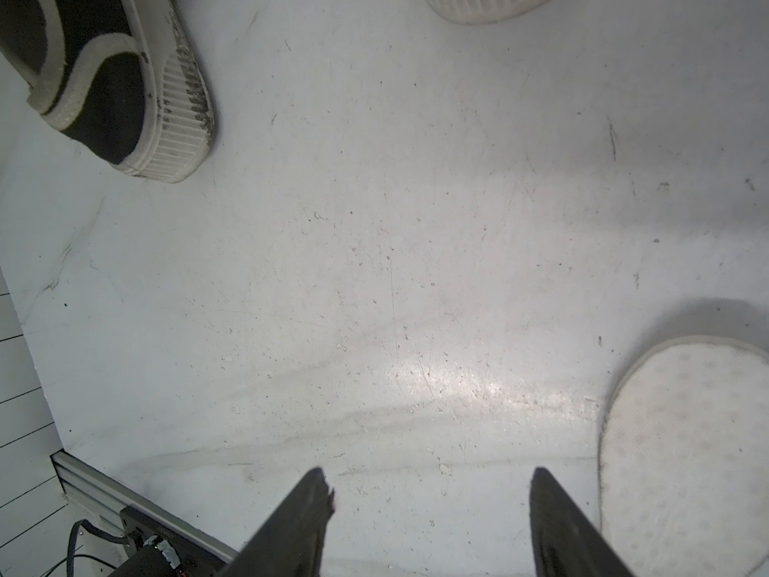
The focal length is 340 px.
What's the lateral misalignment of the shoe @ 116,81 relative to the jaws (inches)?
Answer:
left: 6.8 in
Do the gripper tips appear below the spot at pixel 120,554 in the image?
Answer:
no
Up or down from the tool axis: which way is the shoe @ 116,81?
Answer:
up
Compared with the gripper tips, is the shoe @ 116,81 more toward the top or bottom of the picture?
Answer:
top
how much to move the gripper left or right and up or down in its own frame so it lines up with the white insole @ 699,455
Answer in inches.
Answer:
right: 5.0 in and down: 1.8 in
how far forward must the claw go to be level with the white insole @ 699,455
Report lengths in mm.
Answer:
about 49 mm
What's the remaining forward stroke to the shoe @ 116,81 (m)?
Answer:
about 0.149 m
